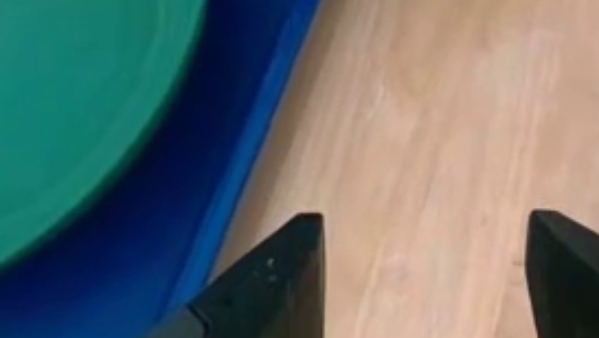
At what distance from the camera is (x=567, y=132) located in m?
0.255

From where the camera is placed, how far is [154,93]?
0.287m

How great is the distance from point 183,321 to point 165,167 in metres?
0.227

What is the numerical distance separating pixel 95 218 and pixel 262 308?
23.4 centimetres

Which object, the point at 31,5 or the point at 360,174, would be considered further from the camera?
the point at 31,5

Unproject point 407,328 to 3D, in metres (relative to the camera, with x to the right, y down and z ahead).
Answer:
(0.037, 0.054, 0.244)

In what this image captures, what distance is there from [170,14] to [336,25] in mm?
71

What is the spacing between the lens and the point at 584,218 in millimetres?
241

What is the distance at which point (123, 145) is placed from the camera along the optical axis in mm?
259

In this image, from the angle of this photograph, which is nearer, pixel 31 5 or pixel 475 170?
pixel 475 170

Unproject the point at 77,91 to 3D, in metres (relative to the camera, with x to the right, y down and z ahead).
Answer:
(-0.095, -0.034, 0.316)

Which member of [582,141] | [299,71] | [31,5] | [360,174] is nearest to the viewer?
[582,141]

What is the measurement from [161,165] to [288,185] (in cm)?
5.6

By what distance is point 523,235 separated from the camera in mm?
245

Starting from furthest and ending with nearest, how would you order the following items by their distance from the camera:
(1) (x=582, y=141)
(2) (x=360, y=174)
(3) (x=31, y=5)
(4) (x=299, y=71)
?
1. (3) (x=31, y=5)
2. (4) (x=299, y=71)
3. (2) (x=360, y=174)
4. (1) (x=582, y=141)

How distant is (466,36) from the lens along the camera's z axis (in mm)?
282

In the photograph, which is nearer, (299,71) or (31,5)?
(299,71)

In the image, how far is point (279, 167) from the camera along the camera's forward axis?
283 millimetres

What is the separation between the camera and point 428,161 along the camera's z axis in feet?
0.873

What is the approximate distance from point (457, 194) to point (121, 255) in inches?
5.19

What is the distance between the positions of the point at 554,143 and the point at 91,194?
0.547 feet

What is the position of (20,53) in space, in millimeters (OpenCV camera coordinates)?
(-127, -53, 334)

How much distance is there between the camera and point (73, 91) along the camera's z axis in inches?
12.47
